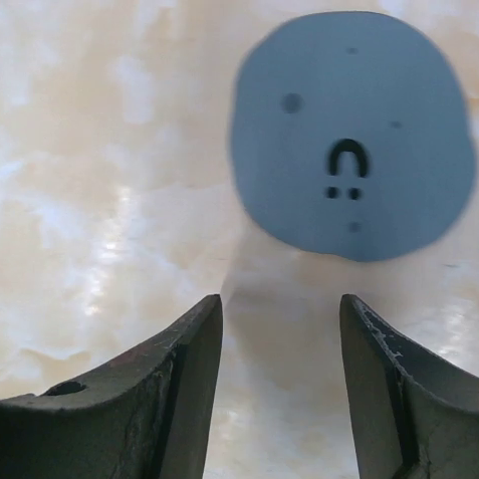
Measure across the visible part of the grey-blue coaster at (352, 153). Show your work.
Physical size ≈ 8.2 cm
Edge pixels: (231, 136), (469, 136)
Size in the image = 469 - 231 = 238 px
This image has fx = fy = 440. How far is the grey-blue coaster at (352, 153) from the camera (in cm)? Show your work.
Depth = focal length * physical size / size in the image = 440 * 8.2 / 238 = 15.2 cm
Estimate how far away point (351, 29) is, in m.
0.148
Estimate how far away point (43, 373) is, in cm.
16.6
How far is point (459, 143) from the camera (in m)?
0.145
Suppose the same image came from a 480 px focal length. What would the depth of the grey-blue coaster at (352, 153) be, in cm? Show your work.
Depth = focal length * physical size / size in the image = 480 * 8.2 / 238 = 16.5 cm
